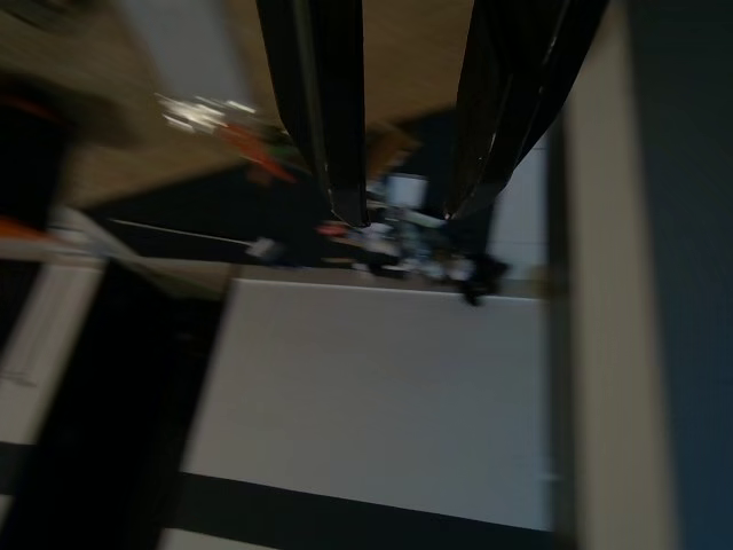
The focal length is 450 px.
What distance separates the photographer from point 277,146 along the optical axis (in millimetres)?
286

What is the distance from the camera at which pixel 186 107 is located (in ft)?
0.866

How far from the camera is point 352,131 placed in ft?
0.233

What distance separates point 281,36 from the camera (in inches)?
2.44

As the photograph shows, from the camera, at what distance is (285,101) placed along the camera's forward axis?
2.82 inches

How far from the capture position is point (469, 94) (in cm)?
8.2

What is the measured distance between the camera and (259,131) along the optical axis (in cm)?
27.5

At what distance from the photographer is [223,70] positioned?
23.4cm
